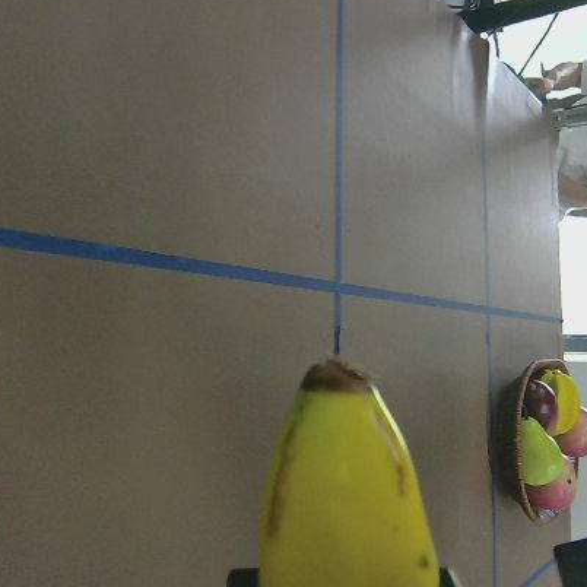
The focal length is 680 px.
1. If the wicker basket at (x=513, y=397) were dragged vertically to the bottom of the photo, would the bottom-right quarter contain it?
yes
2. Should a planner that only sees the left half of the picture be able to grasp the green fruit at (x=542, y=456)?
no
